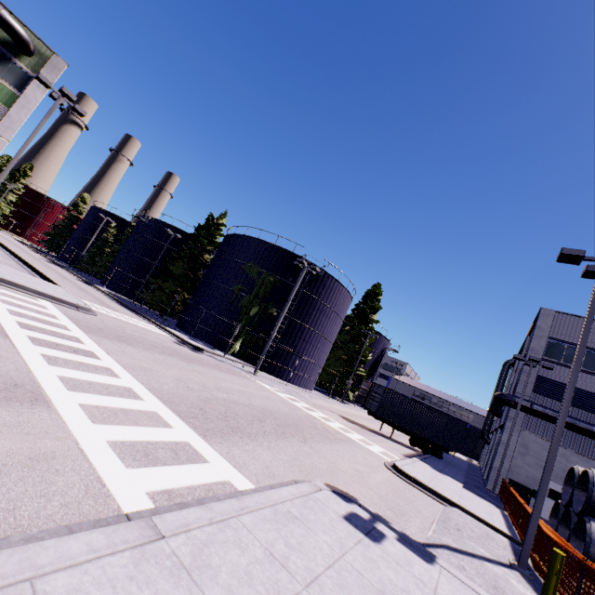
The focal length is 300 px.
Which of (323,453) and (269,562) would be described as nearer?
(269,562)

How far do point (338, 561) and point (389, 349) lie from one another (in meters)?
50.5

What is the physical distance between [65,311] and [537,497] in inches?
757

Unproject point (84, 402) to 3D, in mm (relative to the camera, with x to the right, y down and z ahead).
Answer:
(-4390, 2152, 6121)

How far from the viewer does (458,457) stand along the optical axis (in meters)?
39.0

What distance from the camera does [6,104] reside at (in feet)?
69.4

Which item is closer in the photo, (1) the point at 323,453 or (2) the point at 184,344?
(1) the point at 323,453

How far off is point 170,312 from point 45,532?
3788 centimetres

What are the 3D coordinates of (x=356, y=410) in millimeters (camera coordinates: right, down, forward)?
(7844, 15010, 39531)

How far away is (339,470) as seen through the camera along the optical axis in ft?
32.1

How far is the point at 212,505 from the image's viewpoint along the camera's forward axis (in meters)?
4.24

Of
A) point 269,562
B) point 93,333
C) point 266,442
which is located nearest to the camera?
point 269,562

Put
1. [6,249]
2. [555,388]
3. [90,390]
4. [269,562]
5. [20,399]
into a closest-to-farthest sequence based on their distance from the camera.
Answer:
[269,562] < [20,399] < [90,390] < [555,388] < [6,249]

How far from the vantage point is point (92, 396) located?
258 inches

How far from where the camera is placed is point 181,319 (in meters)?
33.3

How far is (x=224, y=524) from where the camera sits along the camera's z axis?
3992 mm

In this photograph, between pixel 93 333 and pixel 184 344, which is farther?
pixel 184 344

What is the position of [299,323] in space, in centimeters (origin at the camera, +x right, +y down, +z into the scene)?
(24, 265, 3084)

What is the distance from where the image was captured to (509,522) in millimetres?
13117

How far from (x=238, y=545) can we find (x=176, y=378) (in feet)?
28.4

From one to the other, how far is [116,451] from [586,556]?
15599 millimetres

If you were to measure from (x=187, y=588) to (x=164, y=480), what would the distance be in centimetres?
226

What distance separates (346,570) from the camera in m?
4.27
